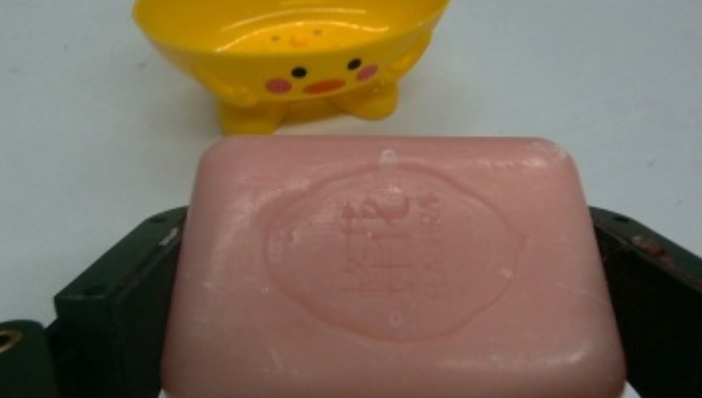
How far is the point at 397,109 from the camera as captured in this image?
0.716 feet

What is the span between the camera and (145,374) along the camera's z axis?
67mm

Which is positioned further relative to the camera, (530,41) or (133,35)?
(530,41)

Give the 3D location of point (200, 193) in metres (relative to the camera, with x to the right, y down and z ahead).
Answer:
(-0.028, -0.001, 0.080)

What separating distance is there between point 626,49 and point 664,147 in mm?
74

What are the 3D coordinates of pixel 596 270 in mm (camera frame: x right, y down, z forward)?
(42, 12, 76)

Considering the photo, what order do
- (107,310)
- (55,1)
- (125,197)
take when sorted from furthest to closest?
(55,1) → (125,197) → (107,310)

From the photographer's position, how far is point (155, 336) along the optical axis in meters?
0.070

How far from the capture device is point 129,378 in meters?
0.064

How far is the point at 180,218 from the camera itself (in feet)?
0.282

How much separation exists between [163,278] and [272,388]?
0.026 meters

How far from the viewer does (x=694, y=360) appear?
0.065 meters

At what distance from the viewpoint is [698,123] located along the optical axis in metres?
0.231

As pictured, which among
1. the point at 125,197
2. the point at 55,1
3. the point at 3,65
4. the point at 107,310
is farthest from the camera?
the point at 55,1

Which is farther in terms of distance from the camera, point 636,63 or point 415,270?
point 636,63

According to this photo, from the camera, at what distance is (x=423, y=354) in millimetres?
67

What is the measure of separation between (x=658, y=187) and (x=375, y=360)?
20.0cm

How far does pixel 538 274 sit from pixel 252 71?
120 mm

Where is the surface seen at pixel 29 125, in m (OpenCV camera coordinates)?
(-0.149, -0.034, 0.195)

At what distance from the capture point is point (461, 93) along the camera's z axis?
0.228 meters

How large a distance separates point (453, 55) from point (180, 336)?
21.9 cm
